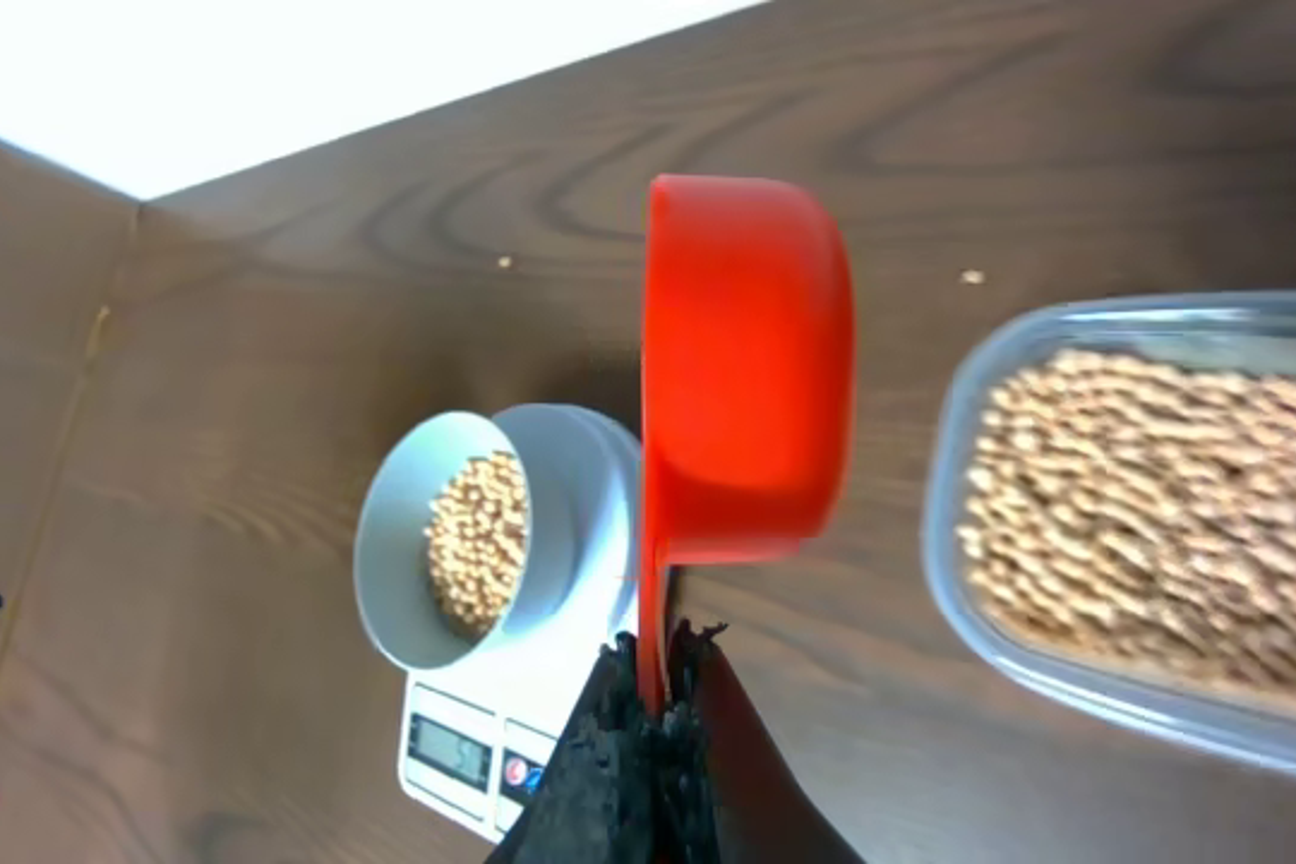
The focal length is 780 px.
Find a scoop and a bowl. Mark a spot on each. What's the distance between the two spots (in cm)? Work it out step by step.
Scoop: at (750, 289), depth ≈ 10.3 cm
Bowl: at (409, 627), depth ≈ 38.2 cm
Gap in the image plane ≈ 17.2 cm
Depth gap = 38.2 - 10.3 = 27.9 cm
Total distance = √(gap in the image plane² + depth gap²) = √(17.2² + 27.9²) = 32.8 cm
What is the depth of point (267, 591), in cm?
57.9
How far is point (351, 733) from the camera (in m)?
0.488
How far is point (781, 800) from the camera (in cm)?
6.2
